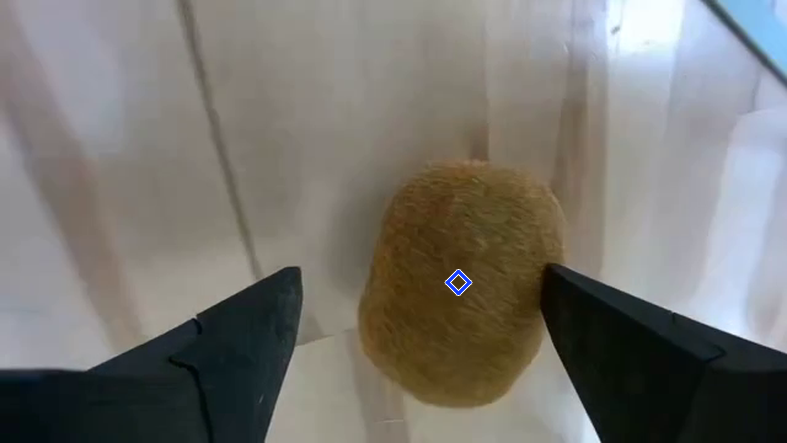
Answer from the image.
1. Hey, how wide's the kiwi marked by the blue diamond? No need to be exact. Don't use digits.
Forty-five millimetres
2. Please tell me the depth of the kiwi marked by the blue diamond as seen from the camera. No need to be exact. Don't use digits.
One hundred one millimetres
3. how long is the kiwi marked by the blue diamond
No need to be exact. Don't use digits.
Sixty-six millimetres
